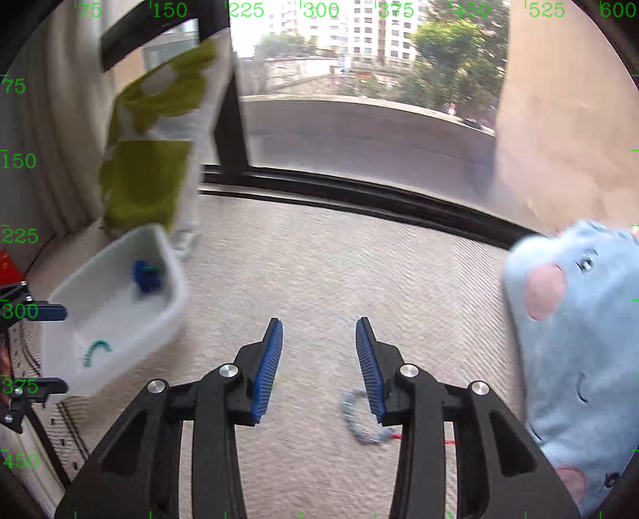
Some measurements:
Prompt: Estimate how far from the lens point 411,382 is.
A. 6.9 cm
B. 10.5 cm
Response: A. 6.9 cm

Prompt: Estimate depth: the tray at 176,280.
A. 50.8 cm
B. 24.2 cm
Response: B. 24.2 cm

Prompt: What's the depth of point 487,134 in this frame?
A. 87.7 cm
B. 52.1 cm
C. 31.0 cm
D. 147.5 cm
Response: C. 31.0 cm

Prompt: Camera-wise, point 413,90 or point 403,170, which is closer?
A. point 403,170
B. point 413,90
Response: B. point 413,90

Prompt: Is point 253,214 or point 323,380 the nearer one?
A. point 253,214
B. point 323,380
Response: B. point 323,380

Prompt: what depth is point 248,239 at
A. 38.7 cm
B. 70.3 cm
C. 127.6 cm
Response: A. 38.7 cm

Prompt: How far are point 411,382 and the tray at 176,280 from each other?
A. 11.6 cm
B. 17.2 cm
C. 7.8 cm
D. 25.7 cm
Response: D. 25.7 cm

